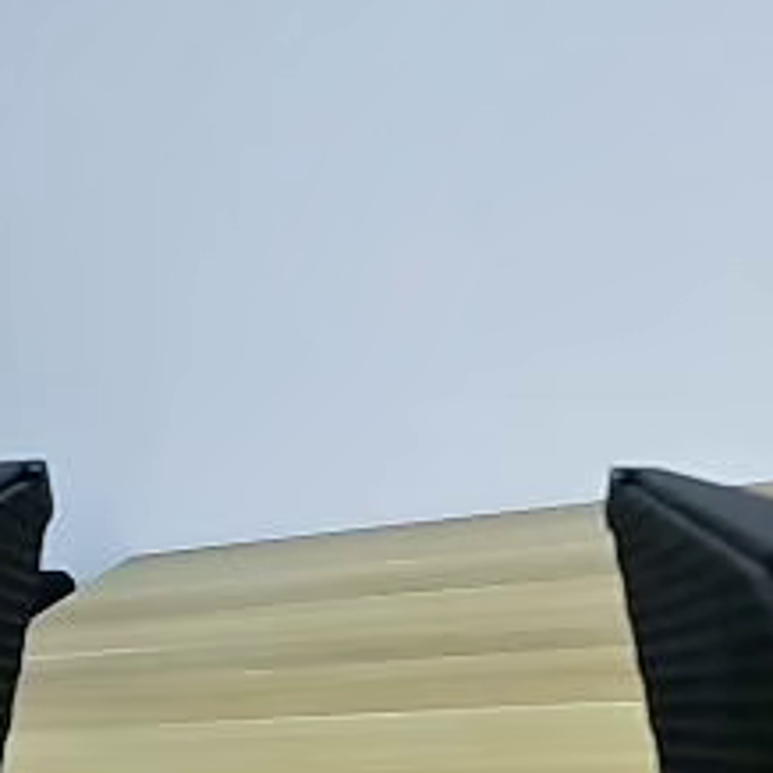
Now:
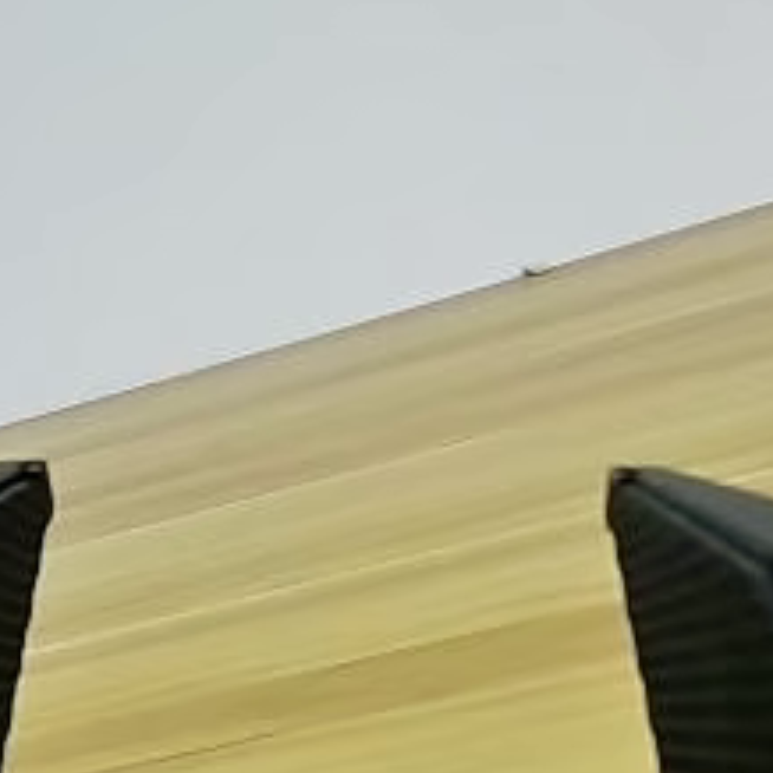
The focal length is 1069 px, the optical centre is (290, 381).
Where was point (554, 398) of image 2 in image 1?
out of view
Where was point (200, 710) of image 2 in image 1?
out of view
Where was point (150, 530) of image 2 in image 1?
[601, 704]
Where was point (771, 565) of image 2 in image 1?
on the gripper
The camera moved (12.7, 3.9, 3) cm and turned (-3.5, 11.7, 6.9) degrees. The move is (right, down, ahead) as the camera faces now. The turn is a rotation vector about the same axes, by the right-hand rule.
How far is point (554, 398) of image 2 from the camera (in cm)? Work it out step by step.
In image 1: out of view, so can't triangulate
Estimated depth ~ 52.8 cm
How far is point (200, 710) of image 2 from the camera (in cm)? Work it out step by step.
In image 1: out of view, so can't triangulate
Estimated depth ~ 35.0 cm
